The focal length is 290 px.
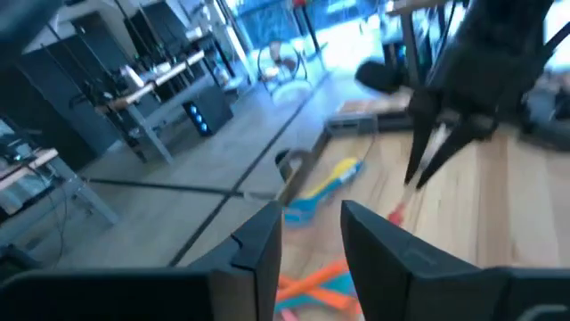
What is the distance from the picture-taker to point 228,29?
4.403m

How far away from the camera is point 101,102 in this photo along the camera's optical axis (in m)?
3.251

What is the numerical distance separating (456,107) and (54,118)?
4566mm

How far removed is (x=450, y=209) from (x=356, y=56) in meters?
3.594

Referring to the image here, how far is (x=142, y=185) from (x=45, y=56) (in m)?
2.072

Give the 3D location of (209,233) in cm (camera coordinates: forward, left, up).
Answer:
(200.8, 53.7, -48.6)

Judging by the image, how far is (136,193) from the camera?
3.048 meters

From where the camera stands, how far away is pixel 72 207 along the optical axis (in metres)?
2.976

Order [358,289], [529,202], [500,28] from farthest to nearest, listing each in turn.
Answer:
[529,202], [500,28], [358,289]

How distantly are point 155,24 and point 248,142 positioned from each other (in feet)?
7.322

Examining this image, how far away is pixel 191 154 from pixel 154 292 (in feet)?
11.196

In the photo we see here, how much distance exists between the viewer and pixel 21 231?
2.313 meters

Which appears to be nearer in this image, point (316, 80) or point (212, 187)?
point (212, 187)

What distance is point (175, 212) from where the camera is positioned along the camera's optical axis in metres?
2.408

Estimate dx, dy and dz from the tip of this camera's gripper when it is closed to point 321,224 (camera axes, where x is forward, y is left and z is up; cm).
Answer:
(39.8, -5.0, -8.8)

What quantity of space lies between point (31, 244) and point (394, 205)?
12.112 feet

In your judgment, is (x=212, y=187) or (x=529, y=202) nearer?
(x=529, y=202)

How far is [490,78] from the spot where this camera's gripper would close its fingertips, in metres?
0.209

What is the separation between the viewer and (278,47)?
12.515 feet

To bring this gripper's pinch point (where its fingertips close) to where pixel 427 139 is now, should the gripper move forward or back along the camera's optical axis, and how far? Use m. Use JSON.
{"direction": "forward", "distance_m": 0.154}

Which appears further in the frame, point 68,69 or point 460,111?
point 68,69

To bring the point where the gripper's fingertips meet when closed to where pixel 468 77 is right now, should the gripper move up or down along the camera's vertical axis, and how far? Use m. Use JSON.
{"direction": "up", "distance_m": 0.090}

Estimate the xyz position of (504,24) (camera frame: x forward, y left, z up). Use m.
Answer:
(0.222, -0.169, 0.108)

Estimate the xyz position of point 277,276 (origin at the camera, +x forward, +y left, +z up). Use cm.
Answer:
(8.9, 0.3, -3.5)

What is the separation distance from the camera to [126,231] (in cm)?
246.7

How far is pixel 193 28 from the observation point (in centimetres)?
404.3

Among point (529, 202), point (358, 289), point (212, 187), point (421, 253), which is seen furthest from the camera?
point (212, 187)
